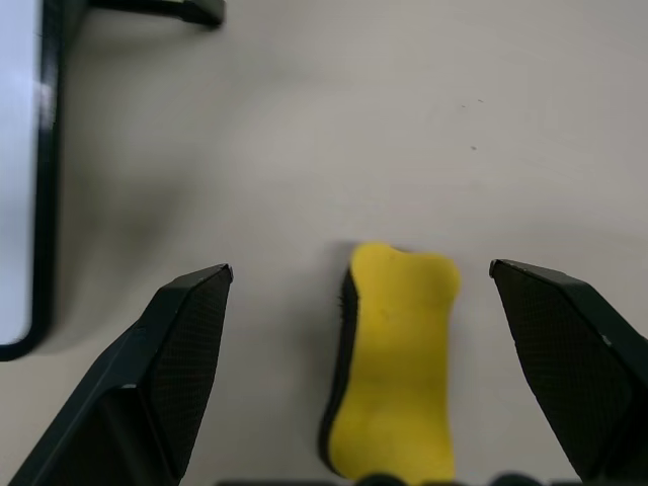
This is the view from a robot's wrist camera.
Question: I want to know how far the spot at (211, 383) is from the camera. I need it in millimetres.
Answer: 87

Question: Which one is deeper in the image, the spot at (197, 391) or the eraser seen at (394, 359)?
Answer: eraser seen at (394, 359)

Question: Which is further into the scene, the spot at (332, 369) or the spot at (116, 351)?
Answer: spot at (332, 369)

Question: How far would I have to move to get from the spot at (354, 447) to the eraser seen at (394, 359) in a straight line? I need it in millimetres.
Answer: 29

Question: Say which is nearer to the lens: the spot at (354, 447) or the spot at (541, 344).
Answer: spot at (541, 344)

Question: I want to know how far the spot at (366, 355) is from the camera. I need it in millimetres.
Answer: 129

